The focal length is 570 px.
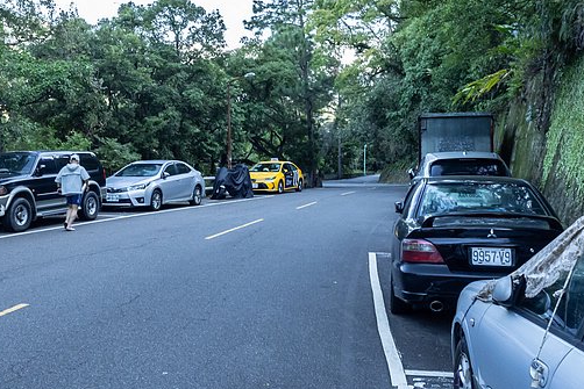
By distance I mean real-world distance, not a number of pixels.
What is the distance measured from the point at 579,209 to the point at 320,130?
4349cm

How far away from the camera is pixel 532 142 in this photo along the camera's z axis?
16502 millimetres

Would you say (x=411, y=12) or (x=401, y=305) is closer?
(x=401, y=305)

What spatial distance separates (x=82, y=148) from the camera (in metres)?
22.8

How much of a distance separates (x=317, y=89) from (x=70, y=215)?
3688cm

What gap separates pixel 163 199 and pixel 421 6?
10.9m

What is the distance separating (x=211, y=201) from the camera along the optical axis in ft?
79.8

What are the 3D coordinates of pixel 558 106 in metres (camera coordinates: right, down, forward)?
(6.27, -2.10, 13.49)

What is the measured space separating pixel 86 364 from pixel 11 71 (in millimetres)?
15069

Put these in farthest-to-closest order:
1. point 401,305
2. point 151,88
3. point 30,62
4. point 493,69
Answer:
1. point 151,88
2. point 493,69
3. point 30,62
4. point 401,305

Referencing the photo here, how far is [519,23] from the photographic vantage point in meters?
14.0

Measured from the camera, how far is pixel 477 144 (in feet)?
59.5

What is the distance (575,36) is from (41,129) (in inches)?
781

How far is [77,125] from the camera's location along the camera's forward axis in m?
24.4

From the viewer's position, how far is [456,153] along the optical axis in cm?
1225

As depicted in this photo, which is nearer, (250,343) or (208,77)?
(250,343)

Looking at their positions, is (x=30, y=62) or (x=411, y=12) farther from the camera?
(x=30, y=62)

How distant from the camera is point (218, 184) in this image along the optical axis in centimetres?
2600

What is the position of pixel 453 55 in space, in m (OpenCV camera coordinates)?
(4.53, -3.95, 15.95)

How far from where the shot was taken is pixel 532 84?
16.0 m

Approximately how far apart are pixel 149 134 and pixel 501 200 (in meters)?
24.2

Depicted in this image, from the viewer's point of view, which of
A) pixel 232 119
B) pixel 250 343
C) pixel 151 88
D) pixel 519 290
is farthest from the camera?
pixel 232 119

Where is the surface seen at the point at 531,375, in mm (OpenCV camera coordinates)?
(1032, 780, 2555)
